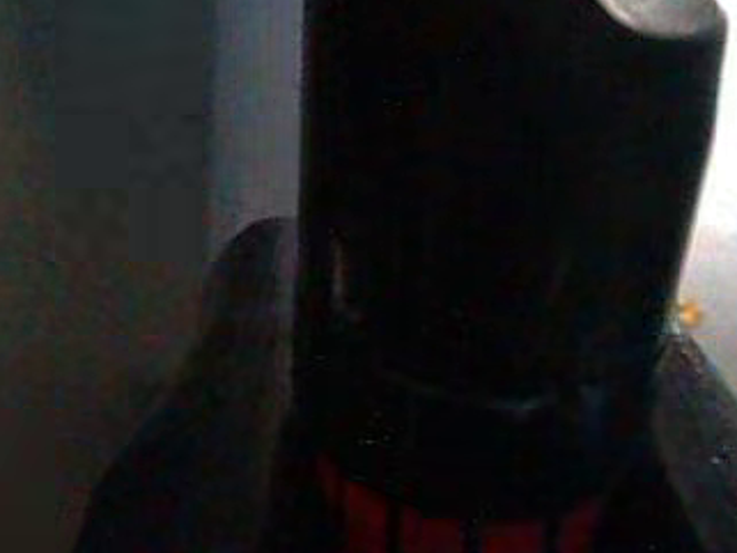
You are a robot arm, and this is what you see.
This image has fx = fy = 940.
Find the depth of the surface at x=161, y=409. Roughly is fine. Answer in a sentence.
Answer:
Relative to the camera, the surface at x=161, y=409 sits at a depth of 67 millimeters.
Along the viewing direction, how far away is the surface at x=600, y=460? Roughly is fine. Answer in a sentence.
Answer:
As far as I can tell, the surface at x=600, y=460 is 62 millimeters from the camera.
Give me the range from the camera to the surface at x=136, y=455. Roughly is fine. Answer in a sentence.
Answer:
From where the picture was taken, the surface at x=136, y=455 is about 64 millimeters away.
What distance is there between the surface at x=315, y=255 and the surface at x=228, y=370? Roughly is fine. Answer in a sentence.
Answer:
The estimated distance from the surface at x=228, y=370 to the surface at x=315, y=255 is 13 millimeters.
